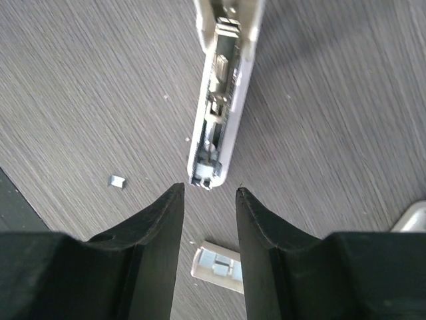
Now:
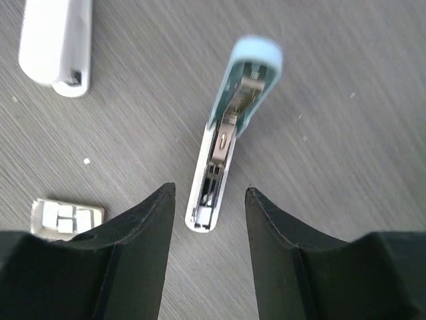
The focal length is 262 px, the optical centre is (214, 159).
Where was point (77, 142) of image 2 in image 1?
hidden
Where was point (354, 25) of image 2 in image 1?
out of view
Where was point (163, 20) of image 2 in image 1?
[405, 60]
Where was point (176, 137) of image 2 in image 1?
[365, 211]
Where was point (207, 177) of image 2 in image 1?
moved
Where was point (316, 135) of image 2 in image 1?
out of view
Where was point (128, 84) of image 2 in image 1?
[326, 142]
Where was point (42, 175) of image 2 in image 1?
[204, 219]
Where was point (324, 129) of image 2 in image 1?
out of view
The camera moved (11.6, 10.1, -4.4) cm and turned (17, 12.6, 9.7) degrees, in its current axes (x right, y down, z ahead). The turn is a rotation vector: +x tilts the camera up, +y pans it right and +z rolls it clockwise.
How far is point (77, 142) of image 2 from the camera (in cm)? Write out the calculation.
Same point in image 1: hidden, so can't triangulate
Depth ≈ 23.4 cm
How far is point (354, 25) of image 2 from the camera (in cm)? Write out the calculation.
Same point in image 1: out of view, so can't triangulate
Depth ≈ 24.9 cm
